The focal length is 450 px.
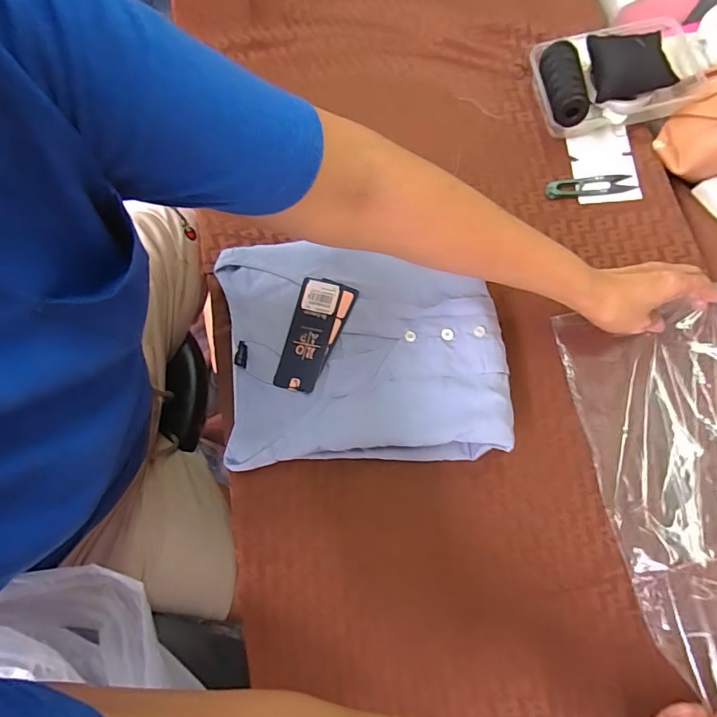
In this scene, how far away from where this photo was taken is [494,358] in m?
0.43

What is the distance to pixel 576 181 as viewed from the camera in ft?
1.73

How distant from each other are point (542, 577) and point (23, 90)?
1.687ft

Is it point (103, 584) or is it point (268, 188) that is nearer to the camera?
point (268, 188)

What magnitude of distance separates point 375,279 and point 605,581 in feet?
1.20

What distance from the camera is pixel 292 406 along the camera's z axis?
1.448 ft

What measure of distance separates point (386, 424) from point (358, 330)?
9.9 centimetres

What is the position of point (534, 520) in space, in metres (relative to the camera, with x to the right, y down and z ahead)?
(0.172, 0.159, 0.441)

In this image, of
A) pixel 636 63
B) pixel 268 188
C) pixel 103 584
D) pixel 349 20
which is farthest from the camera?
pixel 349 20

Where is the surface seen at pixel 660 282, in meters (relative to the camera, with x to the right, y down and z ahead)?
(0.278, -0.070, 0.417)

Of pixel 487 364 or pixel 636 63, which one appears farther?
pixel 636 63

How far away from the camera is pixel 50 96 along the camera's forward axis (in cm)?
19.9

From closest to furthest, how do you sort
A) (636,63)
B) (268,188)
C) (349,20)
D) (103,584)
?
(268,188) → (103,584) → (636,63) → (349,20)

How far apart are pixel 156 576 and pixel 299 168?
447mm

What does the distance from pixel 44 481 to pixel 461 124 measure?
562 millimetres

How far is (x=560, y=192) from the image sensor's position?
52.5 centimetres

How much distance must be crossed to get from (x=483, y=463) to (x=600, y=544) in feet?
0.43

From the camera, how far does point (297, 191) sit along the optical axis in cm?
28.4

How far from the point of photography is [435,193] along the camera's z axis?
0.32 meters

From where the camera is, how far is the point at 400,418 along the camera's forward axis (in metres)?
0.43

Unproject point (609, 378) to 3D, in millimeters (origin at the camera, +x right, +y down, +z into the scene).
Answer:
(264, 21, 476)

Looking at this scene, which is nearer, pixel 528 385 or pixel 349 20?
pixel 528 385

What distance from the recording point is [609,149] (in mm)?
542
